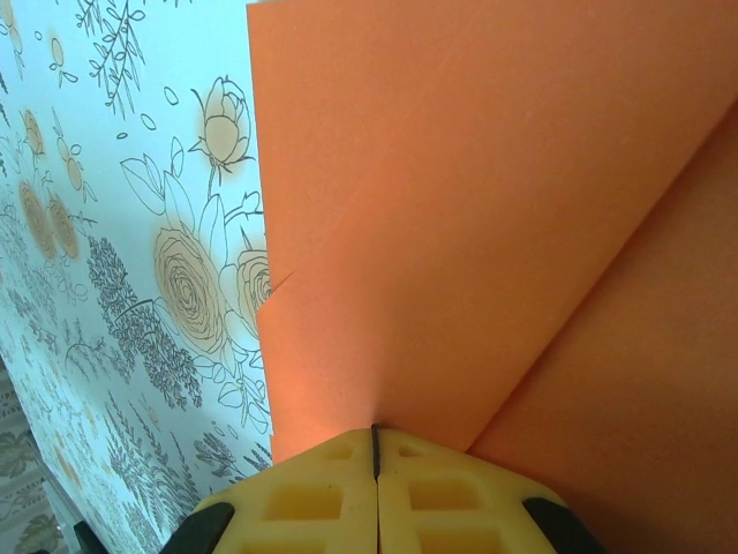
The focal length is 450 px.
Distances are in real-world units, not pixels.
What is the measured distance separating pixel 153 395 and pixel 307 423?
0.106 metres

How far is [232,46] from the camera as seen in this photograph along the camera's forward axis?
8.6 cm

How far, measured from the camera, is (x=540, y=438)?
6.8 cm

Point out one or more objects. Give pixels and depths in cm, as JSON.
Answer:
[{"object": "paper", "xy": [461, 208], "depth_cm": 6.4}]

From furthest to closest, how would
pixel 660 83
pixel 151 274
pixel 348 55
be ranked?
1. pixel 151 274
2. pixel 348 55
3. pixel 660 83

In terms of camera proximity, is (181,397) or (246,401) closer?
(246,401)

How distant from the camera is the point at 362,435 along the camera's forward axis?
0.084 meters

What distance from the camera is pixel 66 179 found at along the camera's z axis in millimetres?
174

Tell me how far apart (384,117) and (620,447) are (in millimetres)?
57

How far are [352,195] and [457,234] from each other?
0.067 ft

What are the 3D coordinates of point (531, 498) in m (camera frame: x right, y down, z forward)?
(0.022, 0.031, 0.063)

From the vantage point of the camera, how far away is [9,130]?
20.4 centimetres

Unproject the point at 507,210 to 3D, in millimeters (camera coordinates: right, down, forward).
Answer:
(18, -9, 60)

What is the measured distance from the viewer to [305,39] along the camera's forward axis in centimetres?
7.3

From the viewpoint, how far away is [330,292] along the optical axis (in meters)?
0.088

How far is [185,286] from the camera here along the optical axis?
0.434ft

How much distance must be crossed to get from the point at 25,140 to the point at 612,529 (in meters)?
0.244

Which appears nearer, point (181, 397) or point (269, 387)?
point (269, 387)
